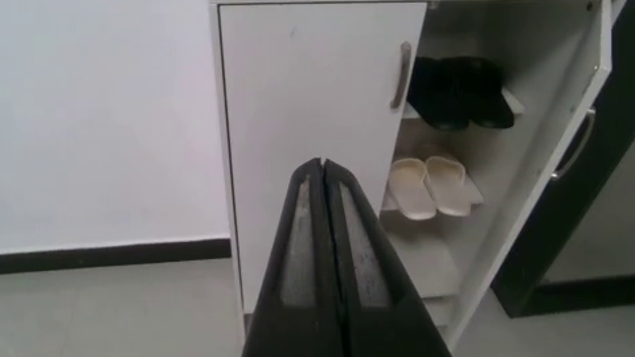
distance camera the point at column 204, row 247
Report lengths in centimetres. I'd say 112.0 centimetres.
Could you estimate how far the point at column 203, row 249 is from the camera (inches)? 44.2 inches, roughly.
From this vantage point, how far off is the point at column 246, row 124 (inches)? Roughly 22.8 inches.
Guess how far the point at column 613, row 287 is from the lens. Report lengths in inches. That's 44.0 inches.
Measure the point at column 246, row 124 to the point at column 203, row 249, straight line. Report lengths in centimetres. My estimate is 63.8 centimetres.
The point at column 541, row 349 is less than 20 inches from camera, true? No.
